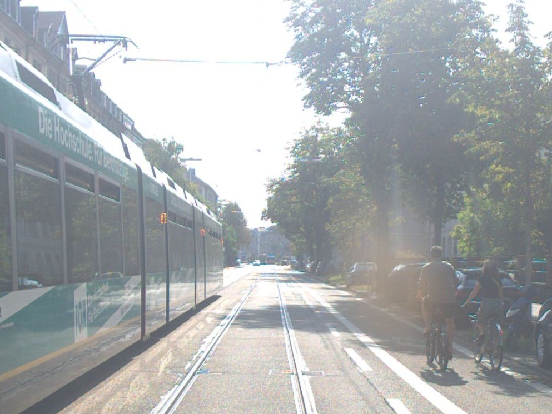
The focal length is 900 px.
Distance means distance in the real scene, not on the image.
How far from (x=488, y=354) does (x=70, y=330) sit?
751 cm

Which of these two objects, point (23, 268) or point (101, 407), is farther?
point (101, 407)

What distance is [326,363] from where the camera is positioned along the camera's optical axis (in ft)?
45.3

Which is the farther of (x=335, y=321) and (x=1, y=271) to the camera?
(x=335, y=321)

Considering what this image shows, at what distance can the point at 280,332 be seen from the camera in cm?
1949

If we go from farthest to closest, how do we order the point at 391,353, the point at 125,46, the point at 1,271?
the point at 125,46 → the point at 391,353 → the point at 1,271

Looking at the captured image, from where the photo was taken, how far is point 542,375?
44.4 feet

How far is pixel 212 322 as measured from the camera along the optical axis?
73.8 feet

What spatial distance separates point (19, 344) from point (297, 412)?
127 inches

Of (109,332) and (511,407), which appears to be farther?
(109,332)

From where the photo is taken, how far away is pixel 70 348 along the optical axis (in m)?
9.08

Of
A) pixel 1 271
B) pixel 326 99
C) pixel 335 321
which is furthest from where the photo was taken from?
pixel 326 99

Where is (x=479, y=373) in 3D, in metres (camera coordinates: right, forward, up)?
(3.06, 13.37, -2.38)

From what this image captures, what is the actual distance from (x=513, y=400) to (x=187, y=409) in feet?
13.2

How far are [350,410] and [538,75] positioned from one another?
34.9 feet

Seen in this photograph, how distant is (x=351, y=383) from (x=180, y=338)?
22.7 feet

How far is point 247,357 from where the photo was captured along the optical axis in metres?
14.6

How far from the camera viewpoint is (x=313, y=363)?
45.2ft

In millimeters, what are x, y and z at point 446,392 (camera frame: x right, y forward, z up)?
(2115, 11021, -2189)

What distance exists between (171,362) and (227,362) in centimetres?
86

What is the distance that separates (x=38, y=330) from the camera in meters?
7.82

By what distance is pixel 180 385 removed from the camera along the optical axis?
37.6 ft

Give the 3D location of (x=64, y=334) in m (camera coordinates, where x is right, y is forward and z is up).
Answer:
(-2.07, 8.78, -1.19)
